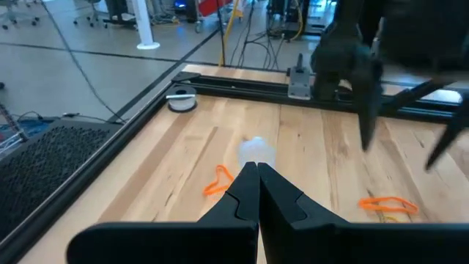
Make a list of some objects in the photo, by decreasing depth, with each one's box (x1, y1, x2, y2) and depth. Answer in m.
black office chair: [73, 0, 108, 28]; 4.086 m
round white and black container: [166, 86, 197, 113]; 0.526 m
orange rubber band: [203, 165, 234, 196]; 0.357 m
orange rubber band: [358, 197, 418, 214]; 0.341 m

